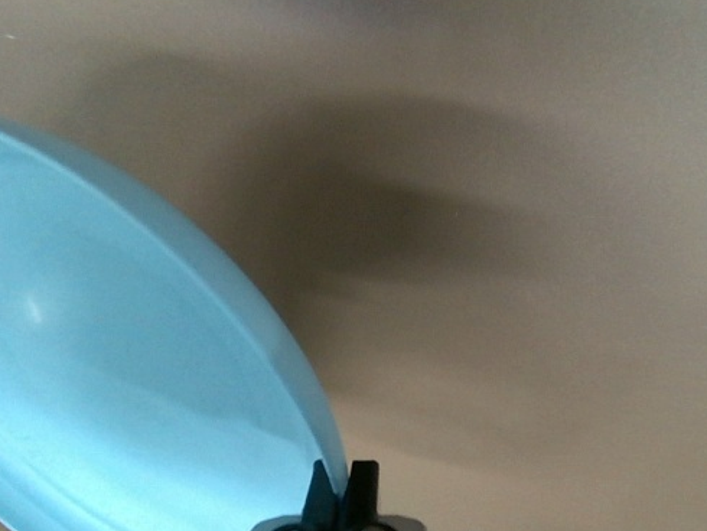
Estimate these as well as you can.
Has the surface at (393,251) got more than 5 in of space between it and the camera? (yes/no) yes
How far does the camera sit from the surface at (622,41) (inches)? 7 in, roughly.
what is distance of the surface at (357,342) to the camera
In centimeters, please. Close to 29 cm.
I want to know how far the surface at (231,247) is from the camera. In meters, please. Somewhere near 0.28 m.
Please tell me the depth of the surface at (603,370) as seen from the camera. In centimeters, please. Estimated at 25 cm.
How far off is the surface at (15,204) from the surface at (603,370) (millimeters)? Roughly 239 mm in a straight line.
